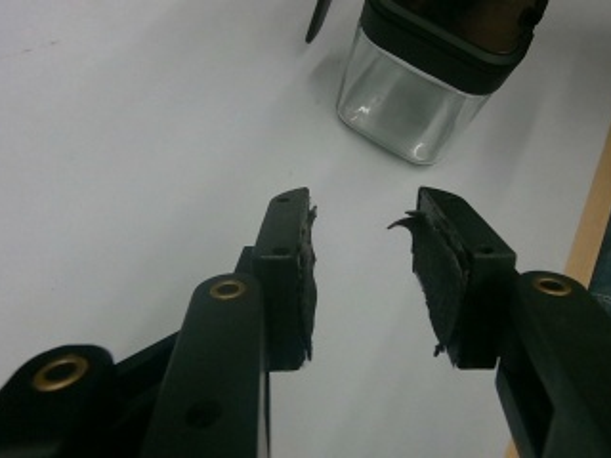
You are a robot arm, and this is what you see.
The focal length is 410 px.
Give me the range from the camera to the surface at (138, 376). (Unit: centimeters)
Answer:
Around 6.8 cm.
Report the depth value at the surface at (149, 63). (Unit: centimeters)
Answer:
Around 24.6 cm.
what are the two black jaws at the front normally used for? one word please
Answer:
gripping
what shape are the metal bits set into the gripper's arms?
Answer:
they're small round rings.
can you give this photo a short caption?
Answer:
open gripper near a clear container
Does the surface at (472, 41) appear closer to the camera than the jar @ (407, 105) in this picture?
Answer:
Yes.
